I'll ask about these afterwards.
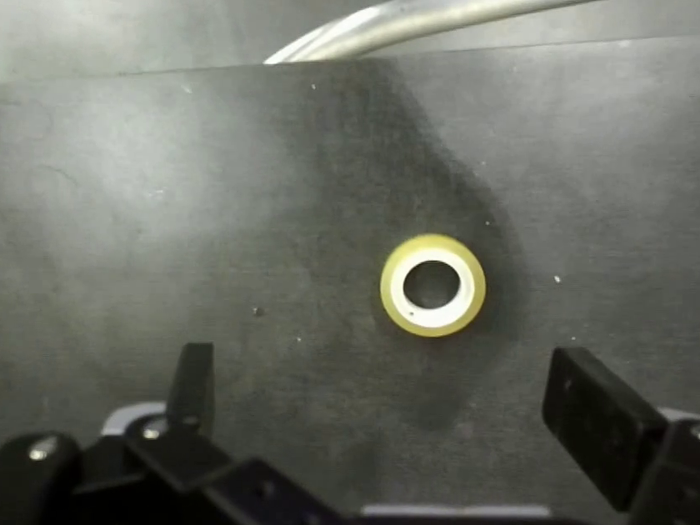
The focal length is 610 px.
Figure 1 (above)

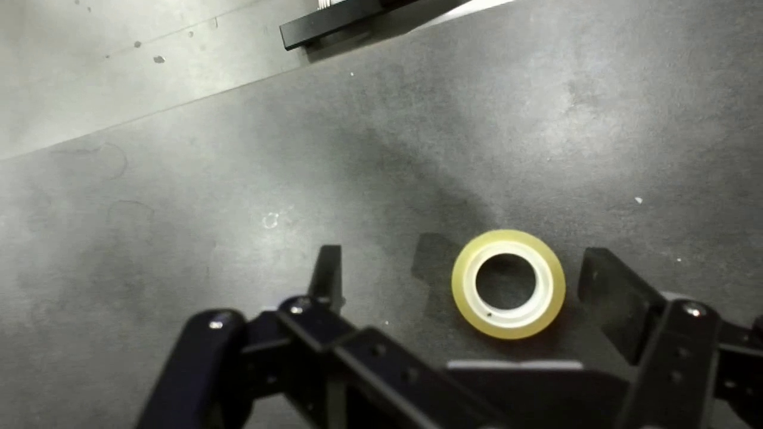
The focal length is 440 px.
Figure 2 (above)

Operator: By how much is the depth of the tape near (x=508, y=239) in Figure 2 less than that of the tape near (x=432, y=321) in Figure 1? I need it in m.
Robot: 0.096 m
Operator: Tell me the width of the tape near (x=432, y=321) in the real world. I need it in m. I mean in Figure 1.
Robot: Roughly 0.047 m
